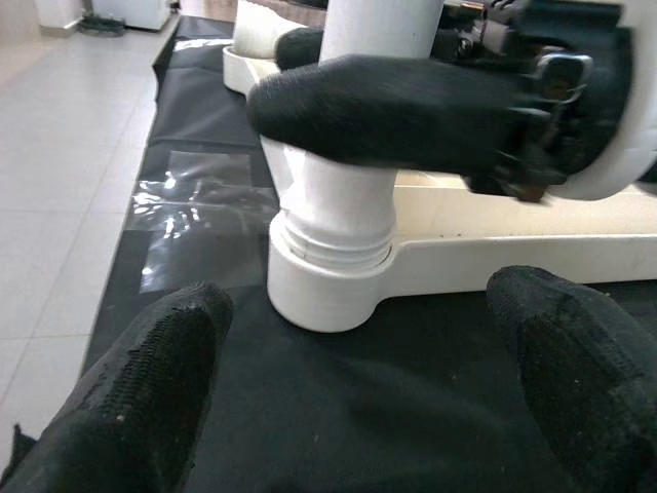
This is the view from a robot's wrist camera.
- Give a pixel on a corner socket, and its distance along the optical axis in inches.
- (x=329, y=283), 6.3in
